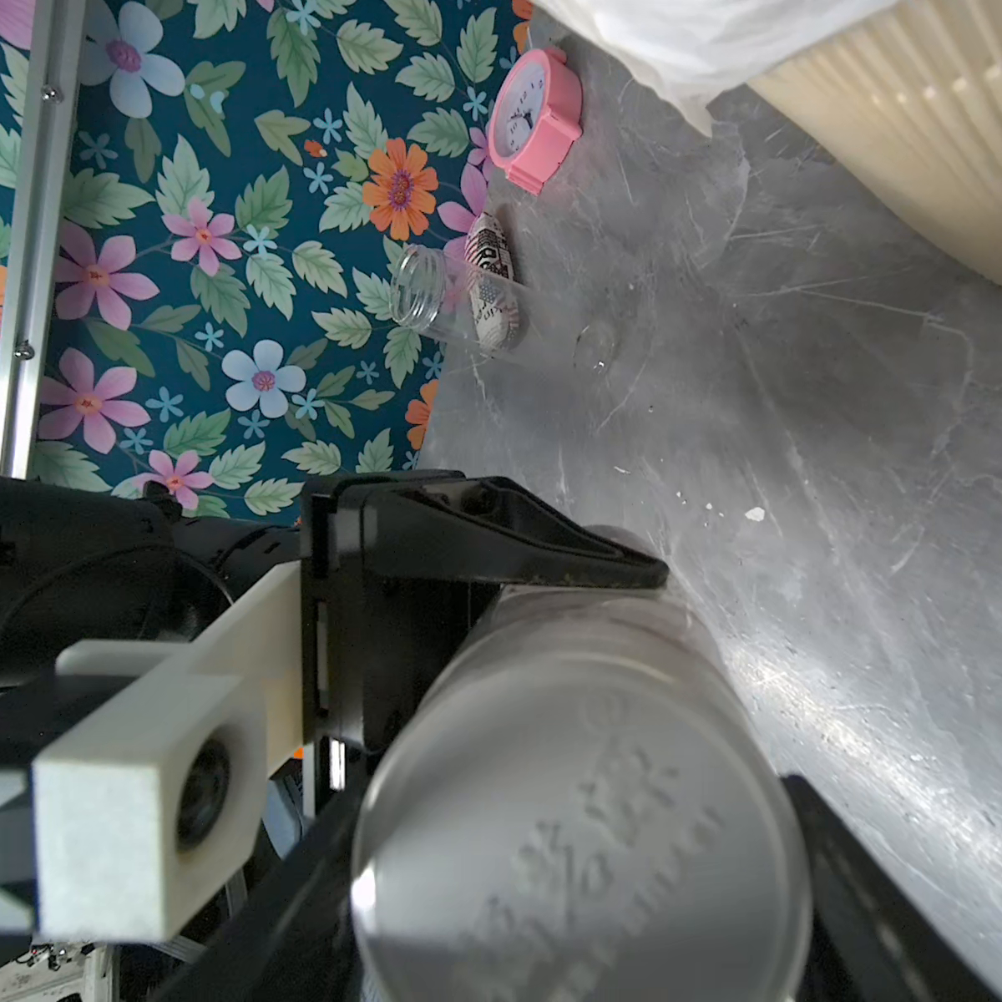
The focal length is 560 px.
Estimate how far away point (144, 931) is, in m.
0.10
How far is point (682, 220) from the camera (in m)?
0.44
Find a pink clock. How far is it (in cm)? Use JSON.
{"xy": [543, 98], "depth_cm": 54.8}
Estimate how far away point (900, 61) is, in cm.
11.8
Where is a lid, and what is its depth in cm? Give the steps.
Pixel: (581, 857)
Opposite edges: (359, 825), (797, 825)
Apparent size = 797 - 359 = 438 px
Actual size ~ 5.8 cm
Depth = focal length * actual size / apparent size = 560 * 5.8 / 438 = 7.4 cm
